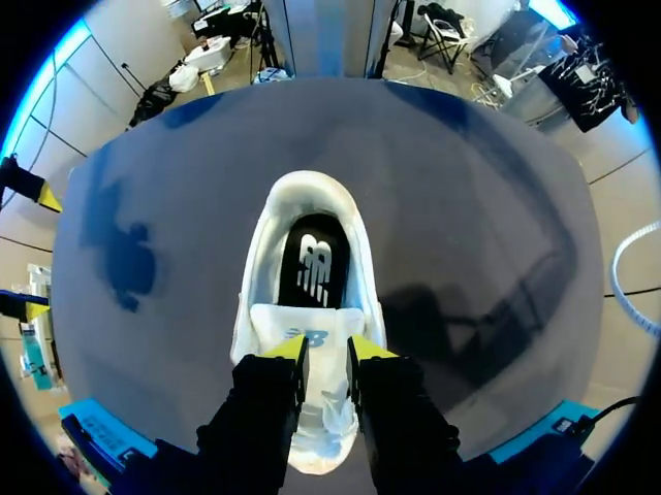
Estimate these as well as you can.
The tongue at [307, 325] appears at a camera distance of 12 centimetres.
The camera is separated from the insole at [312, 259] by 18 centimetres.
The spot at pixel [201, 252] has a depth from the camera of 23 centimetres.
